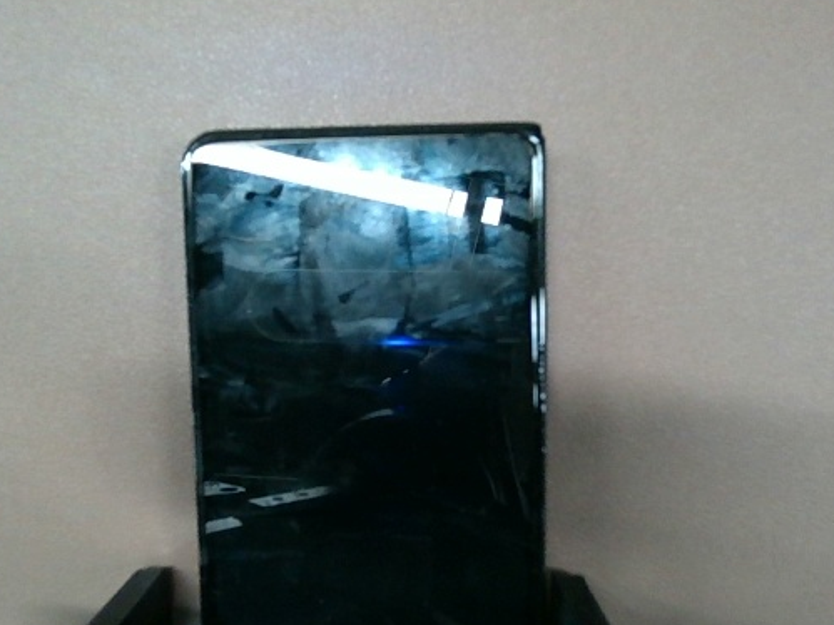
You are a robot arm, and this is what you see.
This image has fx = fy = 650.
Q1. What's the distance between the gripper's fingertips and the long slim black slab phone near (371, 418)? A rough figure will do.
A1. 0.06 meters.

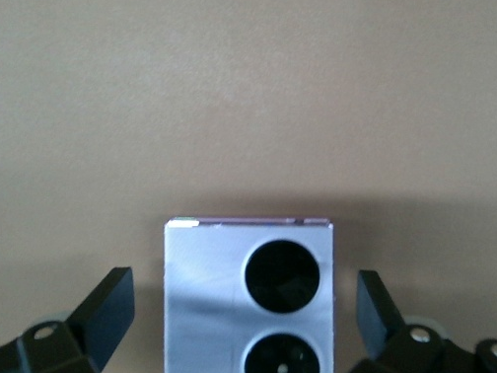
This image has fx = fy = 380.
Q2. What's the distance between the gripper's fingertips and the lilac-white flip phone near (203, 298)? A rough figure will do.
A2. 0.02 meters.

